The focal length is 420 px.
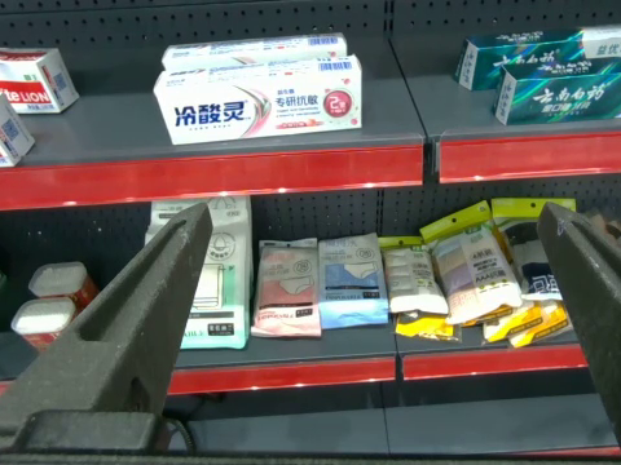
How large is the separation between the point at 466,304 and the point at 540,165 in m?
0.349

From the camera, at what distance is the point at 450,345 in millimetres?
695

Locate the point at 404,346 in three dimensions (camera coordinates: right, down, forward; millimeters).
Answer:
(157, 191, 705)

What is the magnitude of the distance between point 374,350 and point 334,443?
0.416 meters

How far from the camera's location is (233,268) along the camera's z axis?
740 mm

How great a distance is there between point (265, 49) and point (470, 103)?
0.221m

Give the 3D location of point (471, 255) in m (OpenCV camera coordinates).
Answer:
(0.292, 0.041, 0.757)

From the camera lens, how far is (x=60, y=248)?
0.891m

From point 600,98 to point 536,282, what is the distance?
0.337 metres

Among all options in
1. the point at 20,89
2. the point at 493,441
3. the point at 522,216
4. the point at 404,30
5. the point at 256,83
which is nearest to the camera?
the point at 256,83

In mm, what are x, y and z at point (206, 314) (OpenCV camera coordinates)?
(-171, 136, 726)

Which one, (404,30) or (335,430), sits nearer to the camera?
(404,30)

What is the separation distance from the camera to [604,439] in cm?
95.6

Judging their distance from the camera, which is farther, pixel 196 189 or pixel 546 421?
pixel 546 421

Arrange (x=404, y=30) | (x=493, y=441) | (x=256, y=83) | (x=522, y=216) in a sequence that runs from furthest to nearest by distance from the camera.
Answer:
1. (x=493, y=441)
2. (x=522, y=216)
3. (x=404, y=30)
4. (x=256, y=83)

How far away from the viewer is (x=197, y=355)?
73.4 cm

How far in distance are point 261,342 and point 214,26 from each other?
1.631 feet

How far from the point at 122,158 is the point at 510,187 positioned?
684mm

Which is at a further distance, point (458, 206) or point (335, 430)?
point (335, 430)

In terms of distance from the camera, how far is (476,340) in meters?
0.696

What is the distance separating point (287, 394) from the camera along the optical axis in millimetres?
1064

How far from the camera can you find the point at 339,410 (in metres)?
1.044

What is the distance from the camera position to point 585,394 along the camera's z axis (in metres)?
1.026
